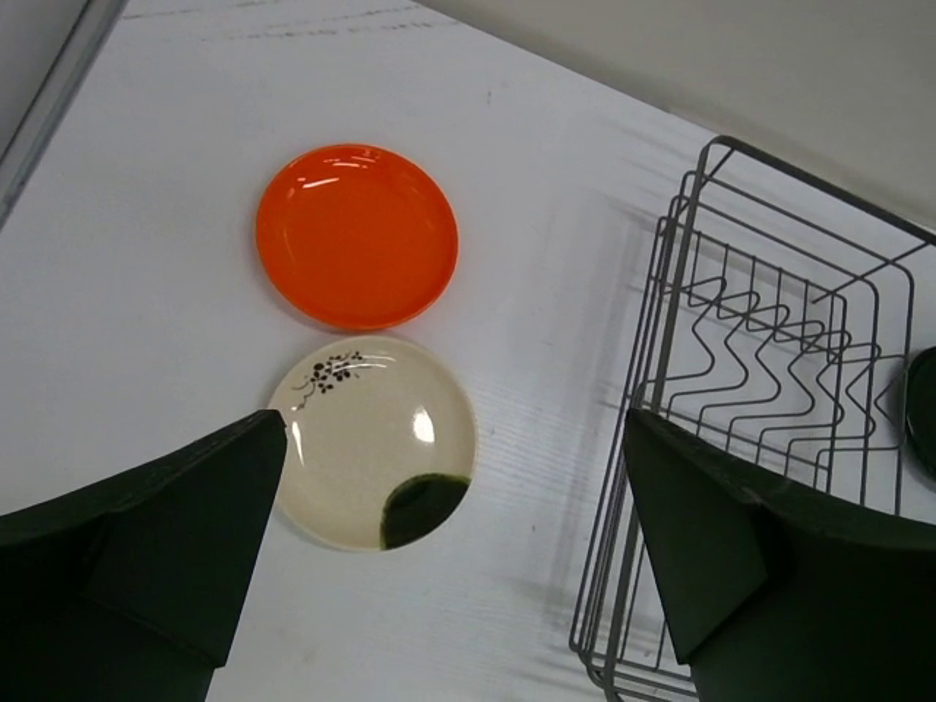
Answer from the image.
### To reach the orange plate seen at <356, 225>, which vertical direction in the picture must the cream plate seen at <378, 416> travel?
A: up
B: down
A

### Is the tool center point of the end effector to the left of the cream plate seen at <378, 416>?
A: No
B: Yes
A

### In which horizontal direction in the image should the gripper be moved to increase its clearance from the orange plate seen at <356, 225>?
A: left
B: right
B

